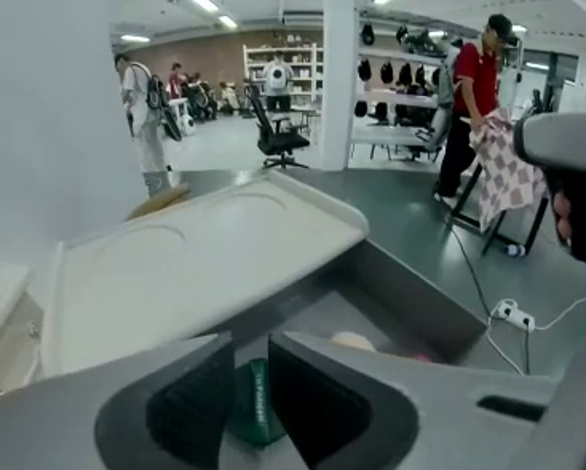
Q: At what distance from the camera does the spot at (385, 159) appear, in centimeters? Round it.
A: 295 centimeters
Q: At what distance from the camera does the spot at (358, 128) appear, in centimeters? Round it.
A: 258 centimeters
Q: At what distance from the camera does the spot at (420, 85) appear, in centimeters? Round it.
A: 247 centimeters
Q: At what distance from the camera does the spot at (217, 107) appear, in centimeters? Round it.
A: 423 centimeters
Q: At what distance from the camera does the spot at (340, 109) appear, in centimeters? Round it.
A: 213 centimeters
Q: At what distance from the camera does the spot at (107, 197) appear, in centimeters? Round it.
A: 39 centimeters
